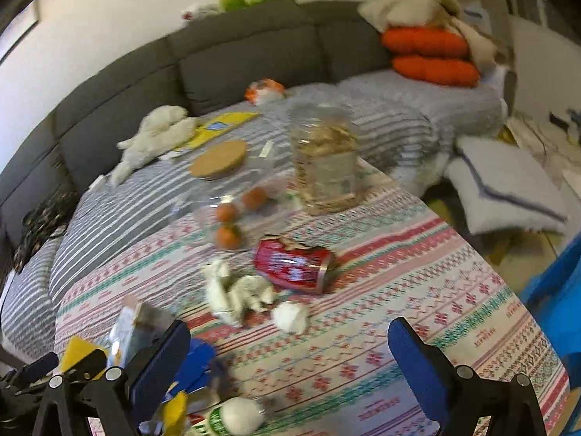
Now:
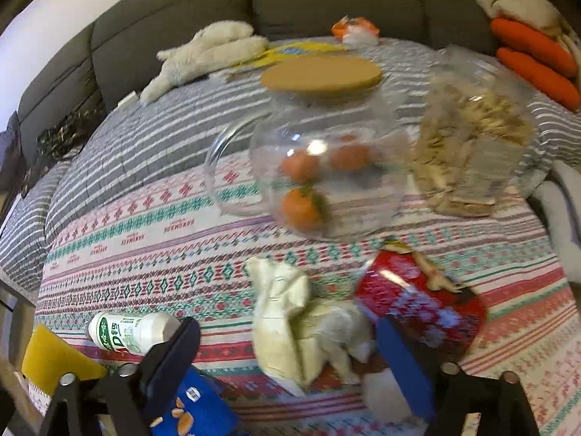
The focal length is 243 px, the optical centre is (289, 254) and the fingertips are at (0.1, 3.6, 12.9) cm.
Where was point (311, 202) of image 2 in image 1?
[232, 232]
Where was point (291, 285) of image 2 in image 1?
[220, 268]
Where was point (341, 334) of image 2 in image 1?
[249, 286]
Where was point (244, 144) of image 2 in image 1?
[189, 209]
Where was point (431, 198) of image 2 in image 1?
[308, 208]
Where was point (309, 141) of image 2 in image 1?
[225, 197]
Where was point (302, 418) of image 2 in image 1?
[245, 345]
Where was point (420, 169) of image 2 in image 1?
[300, 192]
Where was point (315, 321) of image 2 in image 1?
[236, 284]
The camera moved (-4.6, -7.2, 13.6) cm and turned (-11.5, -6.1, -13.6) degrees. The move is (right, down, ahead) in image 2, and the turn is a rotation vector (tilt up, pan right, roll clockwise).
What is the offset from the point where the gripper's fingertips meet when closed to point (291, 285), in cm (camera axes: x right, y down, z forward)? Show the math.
In image 1: (220, 268)
Lens distortion: small
With the camera's turn undone = (220, 268) rotated by (11.5, 6.1, 13.6) degrees = (251, 206)
Disparity in y = 206 - 285 = -79 px
Pixels from centre = 206 - 254 = -48 px
Depth = (focal length * move down - pixels from centre * move ahead) / disparity = (243 * (-7.2) - (-48) * 13.6) / (-79) = (-1749.6 - (-652.8)) / (-79) = -1096.8 / (-79) = 13.9 cm
Right of the camera = (x - centre x) * depth / focal length = (291 - 289) * 13.9 / 243 = 0.1 cm
Down from the camera = (y - centre y) * depth / focal length = (285 - 254) * 13.9 / 243 = 1.8 cm
From the fingertips = (right, down, depth) - fingertips = (0.1, 1.8, 13.9) - (0.1, 3.6, 12.9) = (0.0, -1.8, 1.0) cm
Would the fingertips close on that exact spot? maybe
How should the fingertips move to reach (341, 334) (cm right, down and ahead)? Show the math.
In image 1: (249, 286)
Lens distortion: small
With the camera's turn undone = (249, 286) rotated by (11.5, 6.1, 13.6) degrees = (275, 230)
Disparity in y = 230 - 334 = -104 px
Pixels from centre = 230 - 254 = -24 px
Depth = (focal length * move down - pixels from centre * move ahead) / disparity = (243 * (-7.2) - (-24) * 13.6) / (-104) = (-1749.6 - (-326.4)) / (-104) = -1423.2 / (-104) = 13.7 cm
Right of the camera ~ 3.1 cm
Down from the camera ~ 4.8 cm
From the fingertips = (right, down, depth) - fingertips = (3.1, 4.8, 13.7) - (0.1, 3.6, 12.9) = (3.0, 1.2, 0.8) cm
Would the fingertips close on that exact spot? maybe
